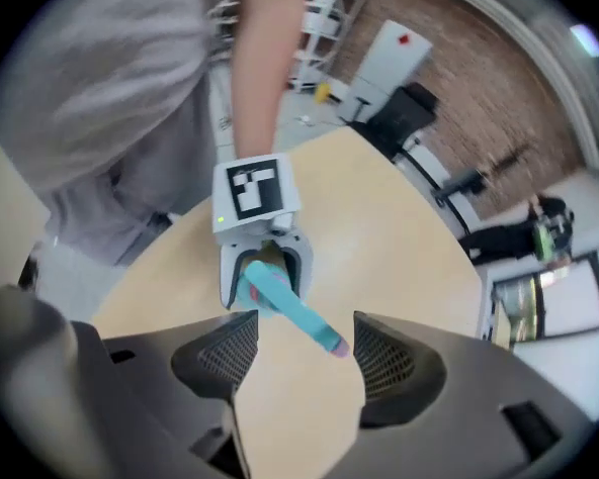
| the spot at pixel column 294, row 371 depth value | 23.4 centimeters. |
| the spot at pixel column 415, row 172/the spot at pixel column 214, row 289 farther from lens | The spot at pixel column 415, row 172. |
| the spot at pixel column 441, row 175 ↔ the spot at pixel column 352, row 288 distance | 291.8 centimeters. |
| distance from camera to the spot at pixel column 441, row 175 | 182.8 centimeters. |
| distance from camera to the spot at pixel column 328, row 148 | 41.8 centimeters. |
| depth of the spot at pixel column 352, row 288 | 31.1 centimeters. |
